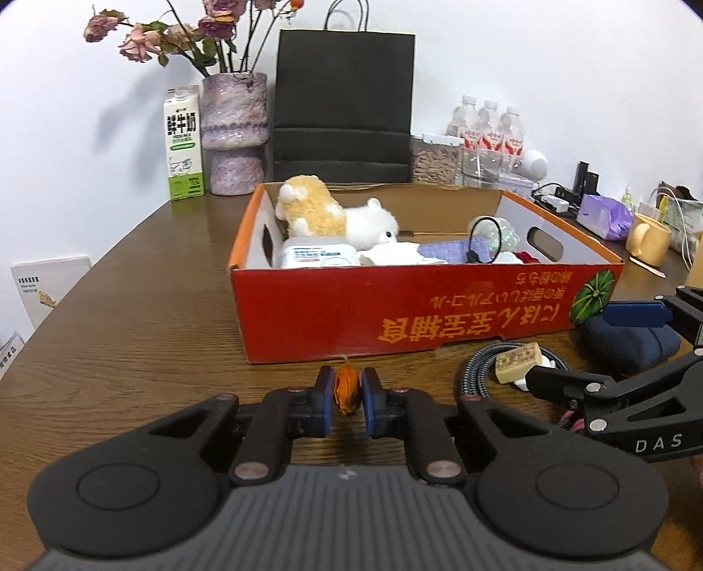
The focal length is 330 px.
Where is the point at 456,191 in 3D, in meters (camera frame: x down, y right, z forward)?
(-0.135, 0.141, 0.402)

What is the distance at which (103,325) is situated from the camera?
0.772 feet

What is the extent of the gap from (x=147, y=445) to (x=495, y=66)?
0.865 m

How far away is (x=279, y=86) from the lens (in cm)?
49.7

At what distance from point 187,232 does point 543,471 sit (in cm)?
47.2

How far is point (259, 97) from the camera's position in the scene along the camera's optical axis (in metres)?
0.512

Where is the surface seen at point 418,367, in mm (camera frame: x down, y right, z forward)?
(50, 47, 215)

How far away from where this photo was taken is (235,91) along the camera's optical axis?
0.476 m

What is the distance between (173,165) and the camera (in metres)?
0.546

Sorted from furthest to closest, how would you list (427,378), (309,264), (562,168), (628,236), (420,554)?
1. (562,168)
2. (628,236)
3. (309,264)
4. (427,378)
5. (420,554)

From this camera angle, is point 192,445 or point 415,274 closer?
point 192,445

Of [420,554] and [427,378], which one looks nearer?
[420,554]

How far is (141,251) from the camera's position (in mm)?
368

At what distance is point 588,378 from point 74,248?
107.6cm

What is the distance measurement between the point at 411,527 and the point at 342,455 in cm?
12.3

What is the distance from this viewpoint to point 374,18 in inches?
20.21

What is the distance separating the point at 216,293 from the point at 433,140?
50.0 cm

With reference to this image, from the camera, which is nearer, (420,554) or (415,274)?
(420,554)

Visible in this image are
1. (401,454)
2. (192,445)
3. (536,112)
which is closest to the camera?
(192,445)

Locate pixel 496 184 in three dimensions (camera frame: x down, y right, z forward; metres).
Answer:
(-0.229, 0.307, 0.606)

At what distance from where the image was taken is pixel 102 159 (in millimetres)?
589

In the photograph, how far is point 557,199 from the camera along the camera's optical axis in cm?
65.7

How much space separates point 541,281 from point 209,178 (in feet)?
2.116
